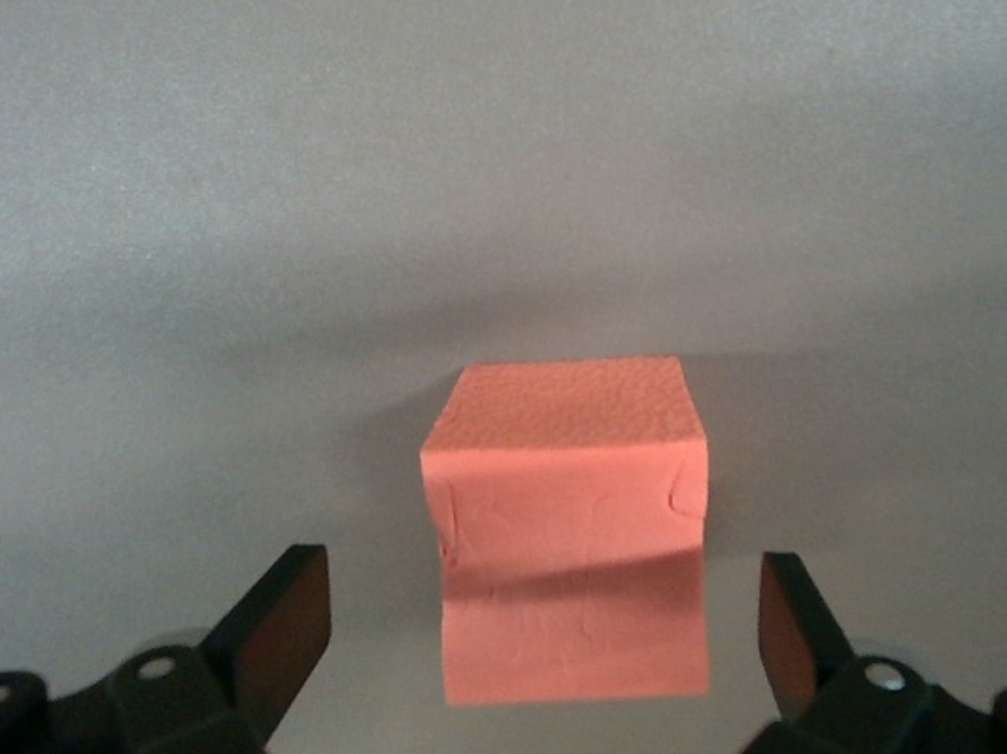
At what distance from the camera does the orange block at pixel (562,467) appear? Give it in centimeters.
Approximately 14.8 cm.
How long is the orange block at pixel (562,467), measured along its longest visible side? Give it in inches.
3.2 in, roughly.
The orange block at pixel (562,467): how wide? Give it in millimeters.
It's about 55 mm across.
